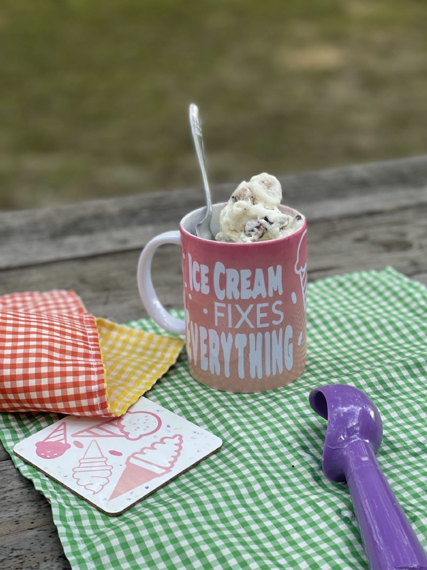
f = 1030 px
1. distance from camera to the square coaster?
I'd say 603 mm.
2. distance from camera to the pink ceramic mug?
I'd say 640 mm.
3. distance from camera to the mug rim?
I'd say 626 mm.
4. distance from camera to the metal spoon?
I'd say 672 mm.
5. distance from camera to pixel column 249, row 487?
I'd say 581 mm.
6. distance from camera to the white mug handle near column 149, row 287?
I'd say 708 mm.
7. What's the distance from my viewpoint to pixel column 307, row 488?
Roughly 580 mm.
